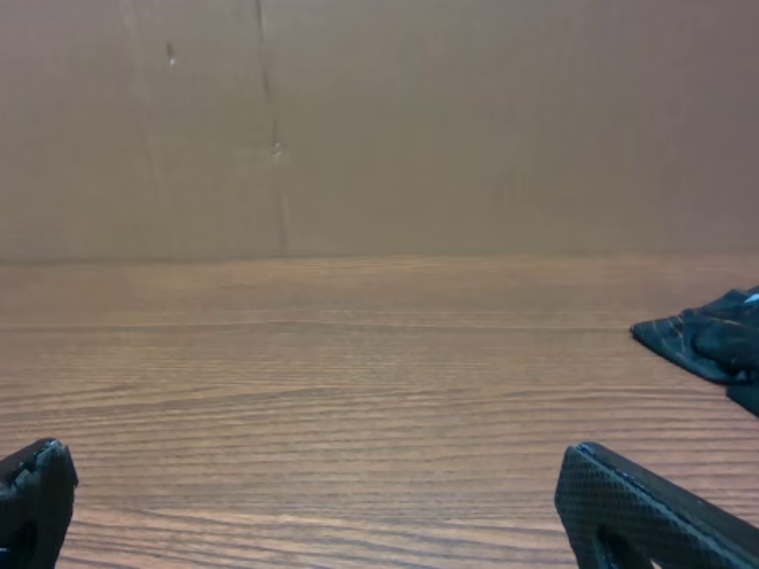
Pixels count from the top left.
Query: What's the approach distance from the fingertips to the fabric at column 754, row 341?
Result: Something like 26.4 cm.
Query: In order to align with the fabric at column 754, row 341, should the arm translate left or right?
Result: Going by the photo, right.
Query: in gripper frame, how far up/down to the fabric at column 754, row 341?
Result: It's 13.4 cm down.
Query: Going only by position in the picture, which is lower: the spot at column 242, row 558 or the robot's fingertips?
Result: The spot at column 242, row 558 is lower in the picture.
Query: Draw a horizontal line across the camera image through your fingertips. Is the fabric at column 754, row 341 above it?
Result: Yes.
